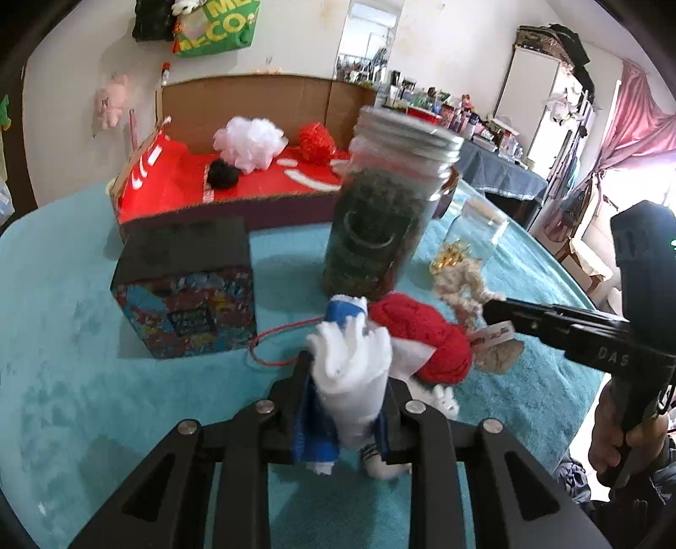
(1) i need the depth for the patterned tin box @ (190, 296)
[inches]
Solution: It's 4.0in away.
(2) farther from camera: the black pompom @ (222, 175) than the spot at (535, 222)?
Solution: No
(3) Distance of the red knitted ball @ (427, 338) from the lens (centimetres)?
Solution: The camera is 14.1cm from the red knitted ball @ (427, 338).
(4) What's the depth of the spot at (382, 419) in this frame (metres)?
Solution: Approximately 0.076m.
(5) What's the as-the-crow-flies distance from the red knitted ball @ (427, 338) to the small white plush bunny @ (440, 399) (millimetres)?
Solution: roughly 36mm
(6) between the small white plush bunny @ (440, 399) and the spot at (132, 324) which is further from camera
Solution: The farther one is the small white plush bunny @ (440, 399).
